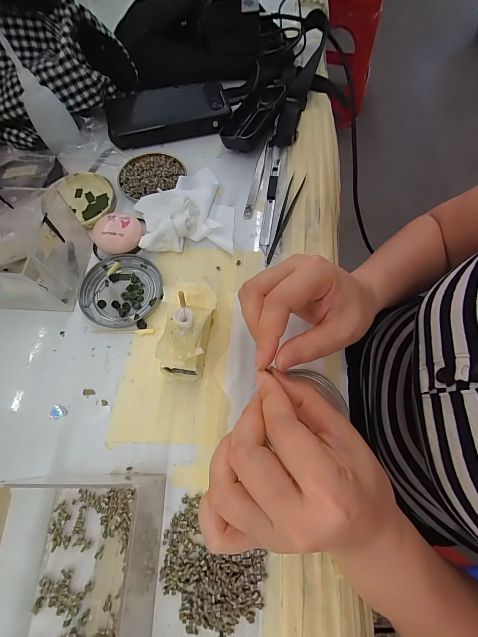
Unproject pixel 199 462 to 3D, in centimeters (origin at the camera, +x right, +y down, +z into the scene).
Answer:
(-3.2, 11.6, 22.8)

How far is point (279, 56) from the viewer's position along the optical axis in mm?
402

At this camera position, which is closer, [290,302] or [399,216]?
[290,302]

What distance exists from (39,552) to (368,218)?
2083 mm

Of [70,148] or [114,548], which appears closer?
[114,548]

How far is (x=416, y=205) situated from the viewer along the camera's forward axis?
181.6 centimetres

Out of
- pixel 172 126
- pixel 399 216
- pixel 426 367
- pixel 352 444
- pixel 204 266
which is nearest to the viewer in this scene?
pixel 352 444

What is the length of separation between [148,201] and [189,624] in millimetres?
365

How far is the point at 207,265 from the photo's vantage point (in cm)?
29.9

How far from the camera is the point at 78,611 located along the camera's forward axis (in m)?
0.19

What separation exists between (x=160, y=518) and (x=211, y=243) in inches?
9.92

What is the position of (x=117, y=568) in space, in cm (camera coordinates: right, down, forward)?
(-8.6, 17.7, 20.0)

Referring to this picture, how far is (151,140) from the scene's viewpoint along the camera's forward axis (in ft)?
1.19

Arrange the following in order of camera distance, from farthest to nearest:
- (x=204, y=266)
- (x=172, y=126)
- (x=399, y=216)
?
(x=399, y=216), (x=172, y=126), (x=204, y=266)

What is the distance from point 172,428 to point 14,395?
0.14 meters

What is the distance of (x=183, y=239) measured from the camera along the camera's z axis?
11.93 inches

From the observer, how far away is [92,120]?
38.3cm

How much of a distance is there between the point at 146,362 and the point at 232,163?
270mm

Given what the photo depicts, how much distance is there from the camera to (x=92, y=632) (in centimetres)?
18.6

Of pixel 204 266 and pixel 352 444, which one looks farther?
pixel 204 266

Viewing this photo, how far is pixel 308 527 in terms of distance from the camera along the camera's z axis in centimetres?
12.8

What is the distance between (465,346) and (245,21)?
50.8 cm

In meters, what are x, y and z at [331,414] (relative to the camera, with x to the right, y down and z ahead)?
(0.057, 0.059, 0.173)
